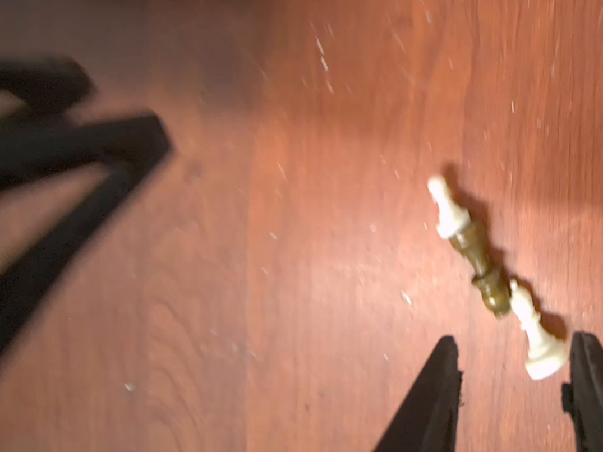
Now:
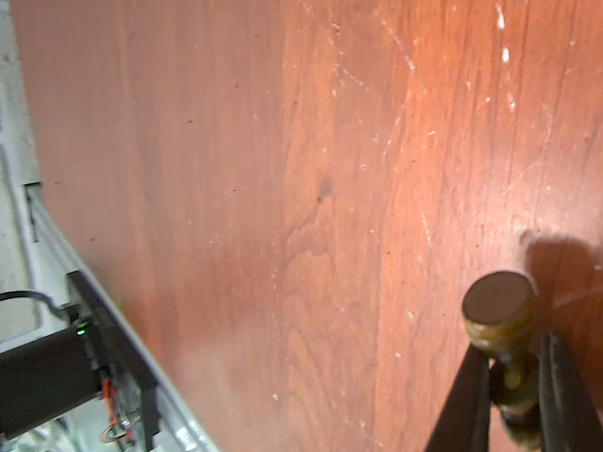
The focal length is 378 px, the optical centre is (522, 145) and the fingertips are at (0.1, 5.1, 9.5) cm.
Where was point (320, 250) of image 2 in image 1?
[188, 221]
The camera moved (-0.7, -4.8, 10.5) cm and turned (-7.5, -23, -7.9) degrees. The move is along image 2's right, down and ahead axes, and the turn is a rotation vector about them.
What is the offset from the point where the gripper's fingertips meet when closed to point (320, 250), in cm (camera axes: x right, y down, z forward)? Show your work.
Same point in image 1: (188, 221)
Lens distortion: small
Without the rotation = (188, 221) rotated by (7.5, 23, 7.9) degrees = (395, 132)
Parallax in y = 132 - 250 = -118 px
Pixels from centre = 132 - 145 = -13 px
Depth = (focal length * move down - pixels from centre * move ahead) / parallax = (378 * (-4.8) - (-13) * 10.5) / (-118) = (-1814.4 - (-136.5)) / (-118) = -1677.9 / (-118) = 14.2 cm
Right of the camera: about -7.6 cm
Down from the camera: about 3.7 cm
From the fingertips = (right, down, depth) - fingertips = (-7.6, 3.7, 14.2) - (0.1, 5.1, 9.5) = (-7.7, -1.4, 4.7) cm
Is that point where the fingertips would close? no
